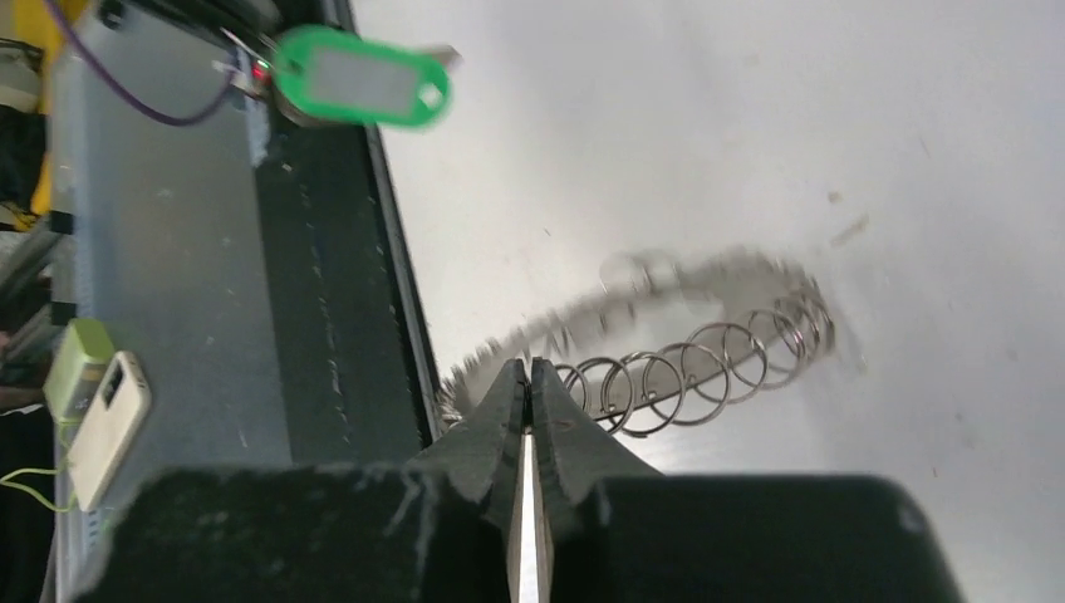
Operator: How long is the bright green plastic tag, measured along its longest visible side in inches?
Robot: 1.9 inches
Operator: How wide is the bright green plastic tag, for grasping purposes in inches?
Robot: 0.8 inches
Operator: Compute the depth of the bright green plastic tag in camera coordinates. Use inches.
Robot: 5.7 inches
